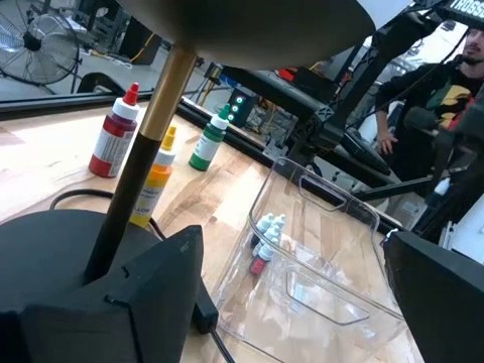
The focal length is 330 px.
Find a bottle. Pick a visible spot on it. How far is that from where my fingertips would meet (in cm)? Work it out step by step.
Where the fingertips would meet: pixel (298, 242), depth ≈ 11.0 cm
Bottle: pixel (118, 129), depth ≈ 39.4 cm
Ahead = object depth - fingertip depth = 39.4 - 11.0 = 28.4 cm
Right of the fingertips ≈ -19.1 cm
Down from the fingertips ≈ -8.6 cm
Total distance = √(ahead² + right² + down²) = √(28.4² + (-19.1)² + (-8.6)²) = 35.3 cm
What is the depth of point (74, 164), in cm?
40.8
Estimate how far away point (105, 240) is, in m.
0.218
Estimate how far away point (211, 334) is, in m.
0.278
